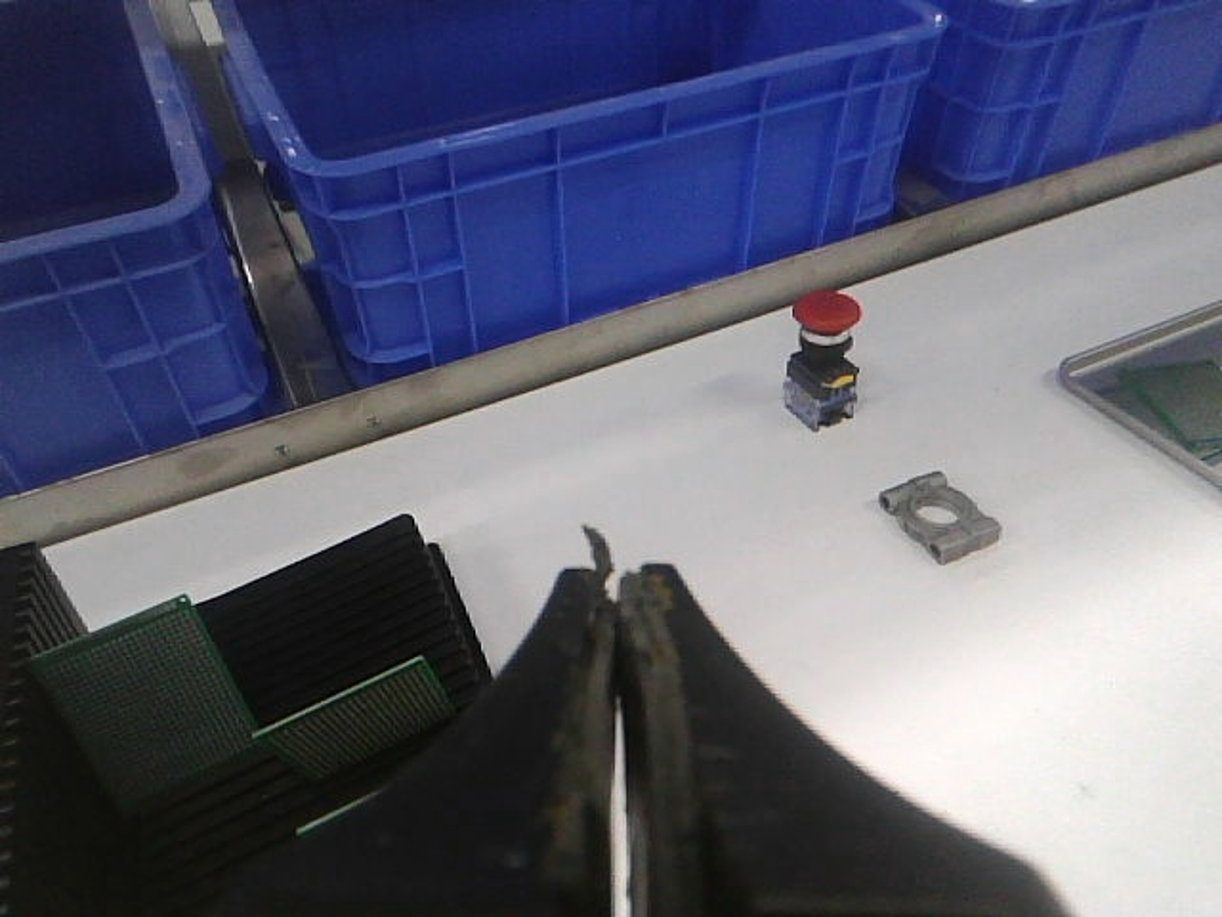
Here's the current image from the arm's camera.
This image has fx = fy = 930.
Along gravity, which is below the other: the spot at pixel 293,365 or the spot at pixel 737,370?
spot at pixel 737,370

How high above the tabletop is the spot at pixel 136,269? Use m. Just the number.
0.154

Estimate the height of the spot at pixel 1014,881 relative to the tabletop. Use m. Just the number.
0.307

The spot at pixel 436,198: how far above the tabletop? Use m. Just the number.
0.153

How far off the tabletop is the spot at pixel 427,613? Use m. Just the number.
0.035

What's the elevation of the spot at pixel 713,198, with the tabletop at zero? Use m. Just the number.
0.100

